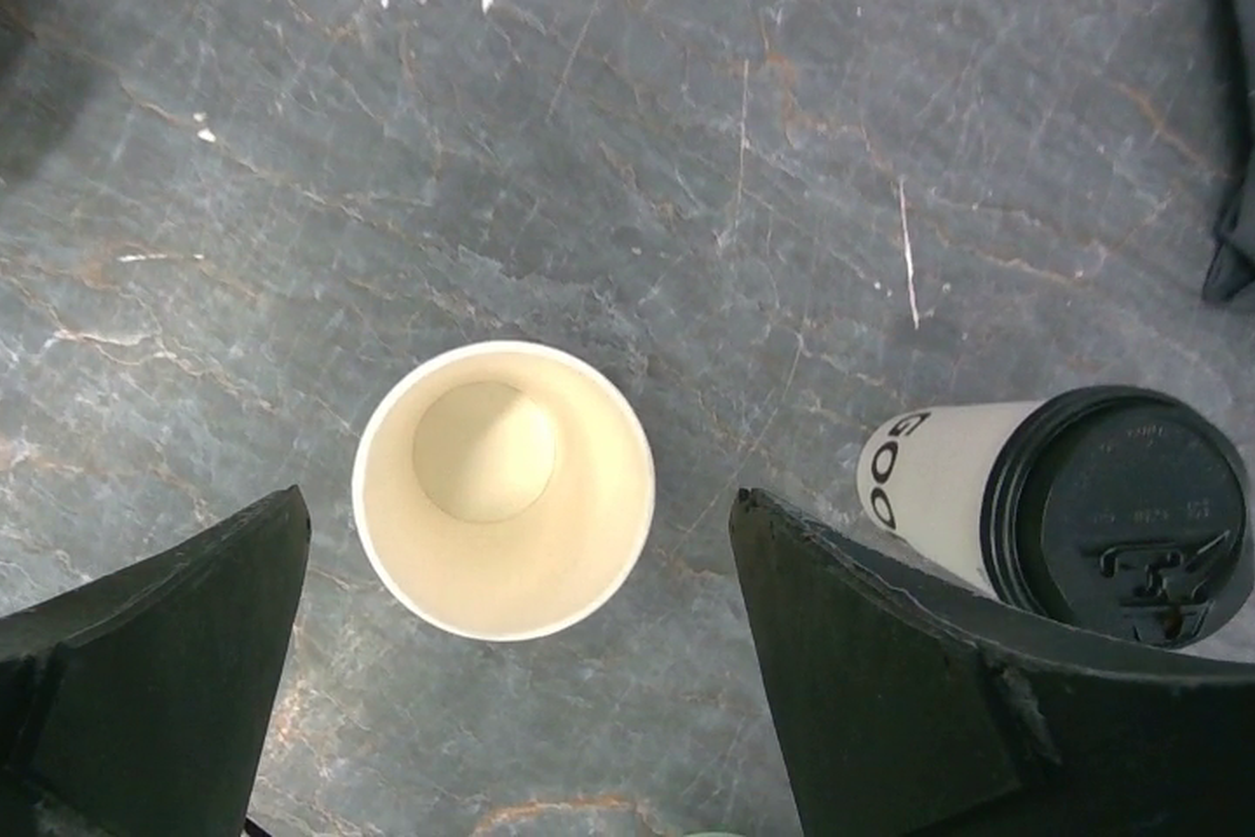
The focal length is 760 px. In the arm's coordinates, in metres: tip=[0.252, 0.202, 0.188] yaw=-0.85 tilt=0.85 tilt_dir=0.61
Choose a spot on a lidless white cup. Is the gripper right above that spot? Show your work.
Lidless white cup: pixel (501, 483)
Where the gripper would land: (472, 443)
Offset right in the image ≈ 0.012 m
Offset up in the image ≈ -0.018 m
Image right, in the arm's axes = (cos(yaw), sin(yaw)) = (cos(-0.85), sin(-0.85)) = (0.660, -0.751)
Image up, in the arm's axes = (-sin(yaw), cos(yaw)) = (0.751, 0.660)
Move = offset right × image right + offset up × image up = 0.012 × (0.660, -0.751) + (-0.018) × (0.751, 0.660) = (-0.006, -0.021) m
New position = tip + move = (0.252, 0.202) + (-0.006, -0.021) = (0.246, 0.181) m
Distance to move = √((-0.006)² + (-0.021)²) = 0.022 m
Lined up (within 0.02 m)? 0.022 ≥ 0.02, so no
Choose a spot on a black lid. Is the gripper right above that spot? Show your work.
Black lid: pixel (1118, 504)
Where the gripper would land: (472, 443)
Offset right in the image ≈ 0.198 m
Offset up in the image ≈ -0.013 m
Image right, in the arm's axes = (cos(yaw), sin(yaw)) = (cos(-0.85), sin(-0.85)) = (0.660, -0.751)
Image up, in the arm's axes = (-sin(yaw), cos(yaw)) = (0.751, 0.660)
Move = offset right × image right + offset up × image up = 0.198 × (0.660, -0.751) + (-0.013) × (0.751, 0.660) = (0.121, -0.157) m
New position = tip + move = (0.252, 0.202) + (0.121, -0.157) = (0.373, 0.045) m
Distance to move = √(0.121² + (-0.157)²) = 0.198 m
Lined up (within 0.02 m)? 0.198 ≥ 0.02, so no
